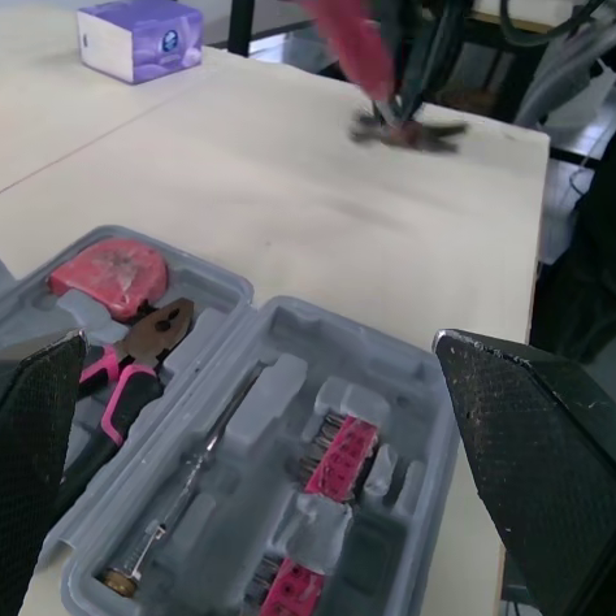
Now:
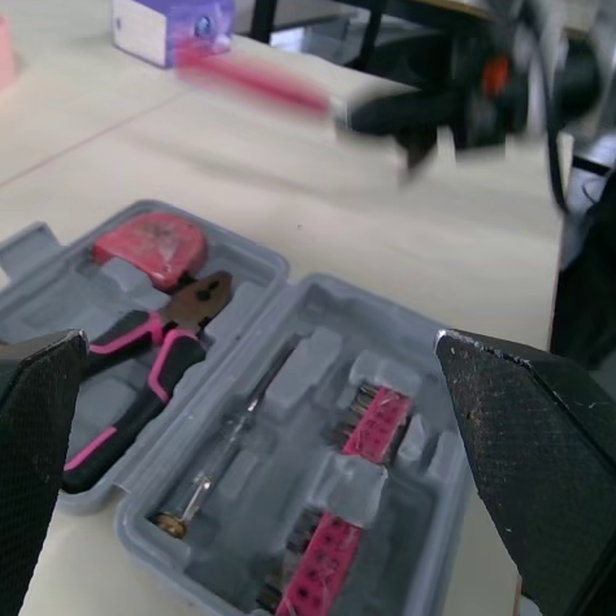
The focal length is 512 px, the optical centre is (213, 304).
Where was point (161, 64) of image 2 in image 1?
[130, 80]
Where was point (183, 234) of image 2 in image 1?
[144, 261]
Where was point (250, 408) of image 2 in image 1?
[209, 446]
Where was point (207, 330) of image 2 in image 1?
[166, 363]
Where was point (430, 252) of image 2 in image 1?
[403, 266]
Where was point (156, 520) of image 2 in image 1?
[104, 578]
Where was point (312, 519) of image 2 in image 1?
[271, 566]
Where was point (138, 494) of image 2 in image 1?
[85, 550]
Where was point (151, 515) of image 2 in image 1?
[99, 572]
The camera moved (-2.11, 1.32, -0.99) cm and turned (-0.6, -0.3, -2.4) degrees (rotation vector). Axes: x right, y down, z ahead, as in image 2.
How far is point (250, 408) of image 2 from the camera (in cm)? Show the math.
Same point in image 1: (209, 446)
Lens distortion: small
With the camera's turn undone = (209, 446) rotated by (0.6, 0.3, 2.4) degrees = (206, 440)
Parallax in x = 206 - 250 = -44 px
Pixels from centre = 206 - 213 = -7 px
Depth = (focal length * move right - pixels from centre * move ahead) / parallax = (512 * (-2.11) - (-7) * (-0.99)) / (-44) = (-1080.32 - 6.93) / (-44) = -1087.25 / (-44) = 24.7 cm
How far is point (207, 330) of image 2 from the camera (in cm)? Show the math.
Same point in image 1: (166, 363)
Lens distortion: small
With the camera's turn undone = (166, 363) rotated by (0.6, 0.3, 2.4) degrees = (166, 356)
Parallax in x = 166 - 207 = -41 px
Pixels from centre = 166 - 213 = -47 px
Depth = (focal length * move right - pixels from centre * move ahead) / parallax = (512 * (-2.11) - (-47) * (-0.99)) / (-41) = (-1080.32 - 46.53) / (-41) = -1126.85 / (-41) = 27.5 cm
